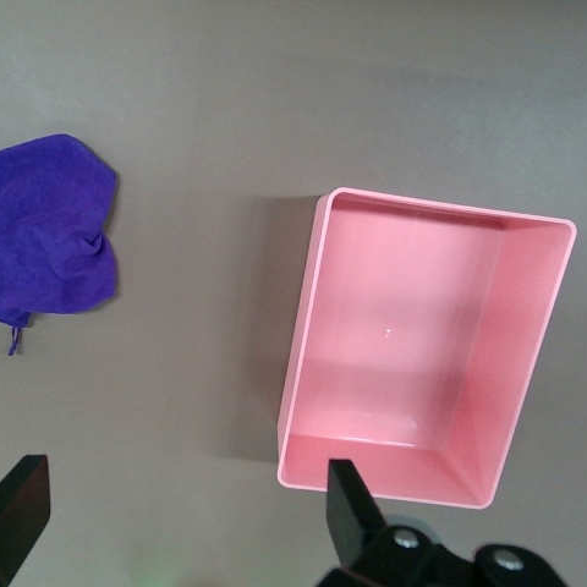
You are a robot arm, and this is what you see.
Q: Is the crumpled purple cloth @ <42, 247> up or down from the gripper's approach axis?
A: up
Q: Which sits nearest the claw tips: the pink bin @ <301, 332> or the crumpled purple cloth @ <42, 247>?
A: pink bin
